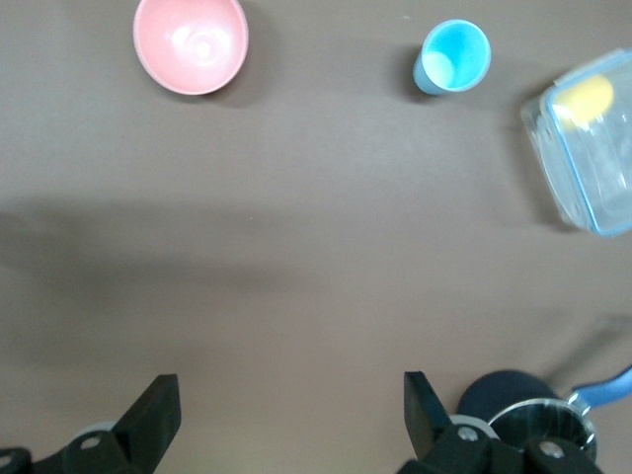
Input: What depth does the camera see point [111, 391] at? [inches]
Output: It's 23.3 inches away.
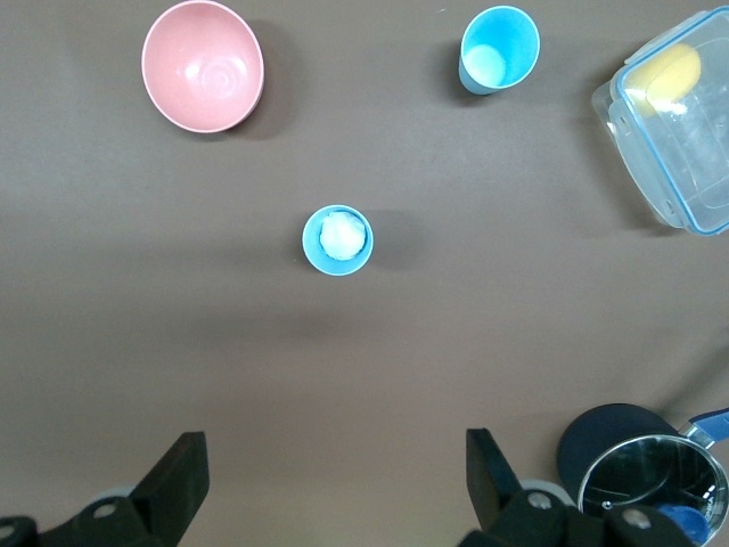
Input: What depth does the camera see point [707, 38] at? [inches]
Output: It's 17.4 inches away.
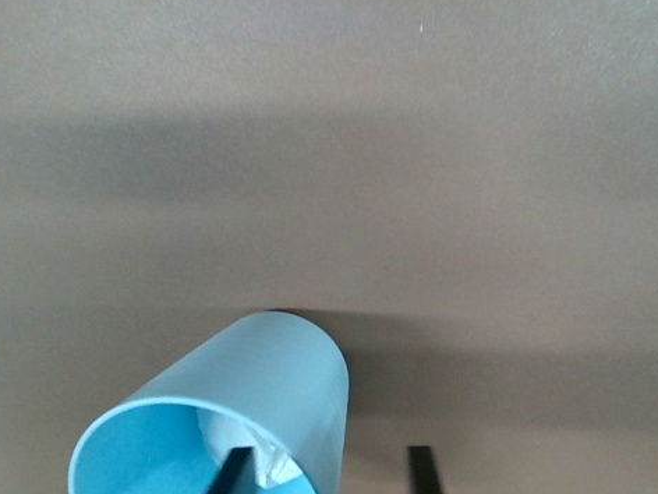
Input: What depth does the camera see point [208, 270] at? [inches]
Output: It's 8.4 inches away.
